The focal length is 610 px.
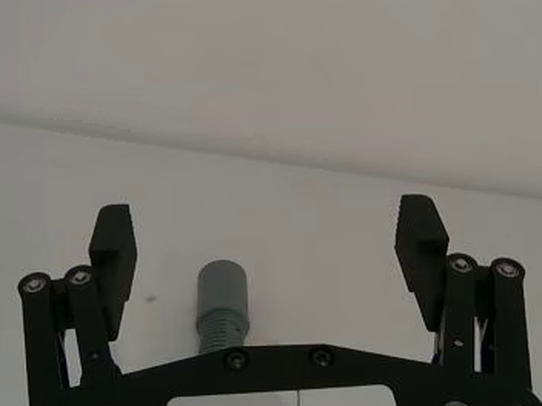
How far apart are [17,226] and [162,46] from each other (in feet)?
0.545

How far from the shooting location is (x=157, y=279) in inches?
14.80

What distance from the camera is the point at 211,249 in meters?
0.399

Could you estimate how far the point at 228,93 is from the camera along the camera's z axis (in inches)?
17.90

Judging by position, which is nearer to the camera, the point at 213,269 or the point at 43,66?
the point at 213,269

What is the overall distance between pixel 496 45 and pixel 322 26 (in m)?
0.114

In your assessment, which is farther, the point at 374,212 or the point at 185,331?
the point at 374,212

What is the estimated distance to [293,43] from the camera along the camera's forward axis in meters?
0.419

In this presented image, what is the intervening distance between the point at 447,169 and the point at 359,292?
134 mm

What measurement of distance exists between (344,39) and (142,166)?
0.594 ft

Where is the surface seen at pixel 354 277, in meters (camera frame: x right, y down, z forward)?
(0.052, 0.046, 0.386)

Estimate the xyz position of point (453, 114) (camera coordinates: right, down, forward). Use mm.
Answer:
(127, -62, 425)

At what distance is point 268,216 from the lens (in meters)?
0.429

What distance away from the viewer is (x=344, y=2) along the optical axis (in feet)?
1.295

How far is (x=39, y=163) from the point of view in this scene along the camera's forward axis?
45.8cm

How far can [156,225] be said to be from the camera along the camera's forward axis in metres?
0.414

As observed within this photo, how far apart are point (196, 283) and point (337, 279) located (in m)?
0.088

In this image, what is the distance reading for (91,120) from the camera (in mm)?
501

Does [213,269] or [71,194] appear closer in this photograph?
[213,269]

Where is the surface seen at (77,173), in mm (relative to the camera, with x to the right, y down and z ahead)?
(-147, -23, 453)

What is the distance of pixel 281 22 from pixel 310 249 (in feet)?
0.516
